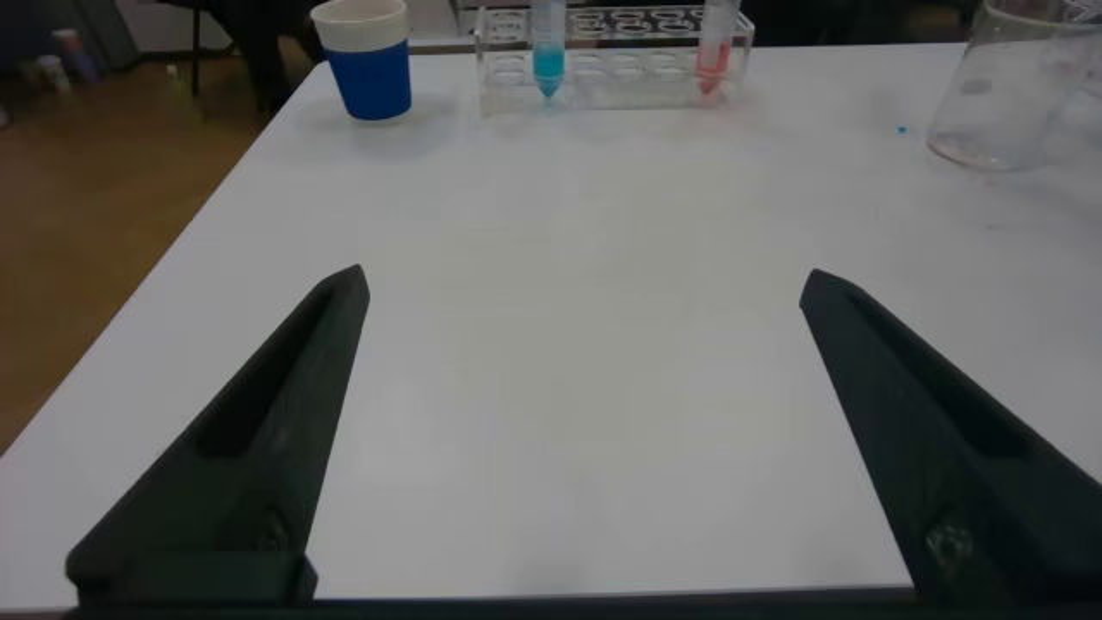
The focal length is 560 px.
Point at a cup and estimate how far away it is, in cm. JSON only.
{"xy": [362, 68], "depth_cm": 45.5}
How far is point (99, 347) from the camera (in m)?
0.308
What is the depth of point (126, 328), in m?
0.319
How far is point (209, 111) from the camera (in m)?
2.283
